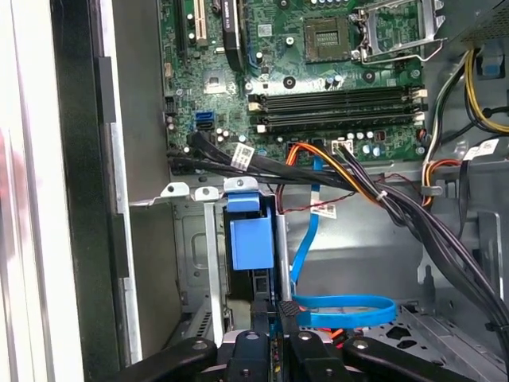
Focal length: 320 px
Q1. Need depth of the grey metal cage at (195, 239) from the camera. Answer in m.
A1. 0.321

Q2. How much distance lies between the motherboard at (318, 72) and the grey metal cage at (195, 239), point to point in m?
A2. 0.202

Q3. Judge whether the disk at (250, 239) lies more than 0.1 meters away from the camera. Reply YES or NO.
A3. YES

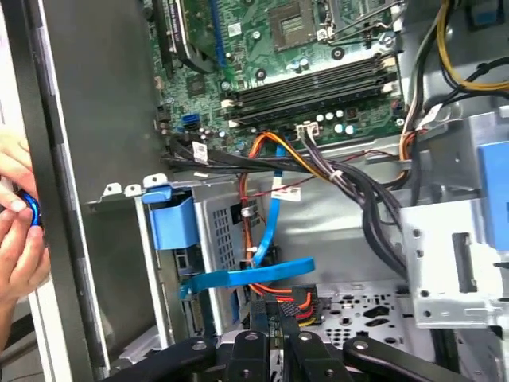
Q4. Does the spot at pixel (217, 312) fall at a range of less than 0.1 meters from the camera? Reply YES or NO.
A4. NO

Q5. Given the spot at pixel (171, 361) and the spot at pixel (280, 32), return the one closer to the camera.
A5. spot at pixel (171, 361)

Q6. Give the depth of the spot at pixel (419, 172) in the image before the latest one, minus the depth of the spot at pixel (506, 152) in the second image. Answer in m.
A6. 0.170

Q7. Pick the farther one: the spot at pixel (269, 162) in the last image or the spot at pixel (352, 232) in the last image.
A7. spot at pixel (352, 232) in the last image

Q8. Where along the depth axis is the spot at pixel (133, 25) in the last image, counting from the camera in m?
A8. 0.326

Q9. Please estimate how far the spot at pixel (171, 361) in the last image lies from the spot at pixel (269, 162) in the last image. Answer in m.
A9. 0.182

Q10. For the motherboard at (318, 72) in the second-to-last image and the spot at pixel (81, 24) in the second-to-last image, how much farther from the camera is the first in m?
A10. 0.151

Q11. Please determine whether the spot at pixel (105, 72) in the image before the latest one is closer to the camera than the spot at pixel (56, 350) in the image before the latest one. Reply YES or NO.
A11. YES

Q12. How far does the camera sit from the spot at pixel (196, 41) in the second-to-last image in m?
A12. 0.290

